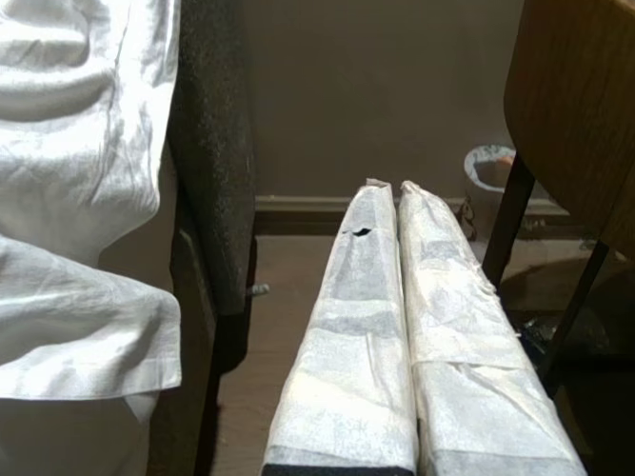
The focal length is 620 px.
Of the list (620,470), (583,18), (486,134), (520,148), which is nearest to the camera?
(583,18)

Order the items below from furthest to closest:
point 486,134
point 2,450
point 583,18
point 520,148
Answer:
1. point 486,134
2. point 520,148
3. point 583,18
4. point 2,450

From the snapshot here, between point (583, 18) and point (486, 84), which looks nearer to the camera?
point (583, 18)

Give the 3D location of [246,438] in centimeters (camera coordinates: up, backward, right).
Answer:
(-26.0, -79.8, -9.2)

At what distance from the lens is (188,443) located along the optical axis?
628 mm

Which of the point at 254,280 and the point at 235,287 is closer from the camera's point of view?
the point at 235,287

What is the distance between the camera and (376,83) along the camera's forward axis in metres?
0.825

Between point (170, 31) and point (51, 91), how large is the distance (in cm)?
11.1

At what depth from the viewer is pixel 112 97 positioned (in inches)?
14.58

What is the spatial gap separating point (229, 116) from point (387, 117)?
274 mm

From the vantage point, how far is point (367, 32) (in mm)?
767

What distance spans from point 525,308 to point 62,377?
0.786 meters

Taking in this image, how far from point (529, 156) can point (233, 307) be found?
43.6 centimetres

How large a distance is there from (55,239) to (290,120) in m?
0.609

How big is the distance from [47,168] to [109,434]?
16.5cm

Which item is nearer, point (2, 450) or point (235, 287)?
point (2, 450)

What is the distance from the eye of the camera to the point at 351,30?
76.4cm

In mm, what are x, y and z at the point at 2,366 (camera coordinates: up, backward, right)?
(-55, -263, -134)

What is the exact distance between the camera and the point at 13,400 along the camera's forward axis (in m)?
0.272

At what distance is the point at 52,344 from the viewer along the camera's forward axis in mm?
277

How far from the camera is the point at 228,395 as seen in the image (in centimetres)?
84.3

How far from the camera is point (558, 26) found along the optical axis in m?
0.401

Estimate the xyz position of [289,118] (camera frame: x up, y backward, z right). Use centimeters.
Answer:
(17.0, -87.5, -3.9)
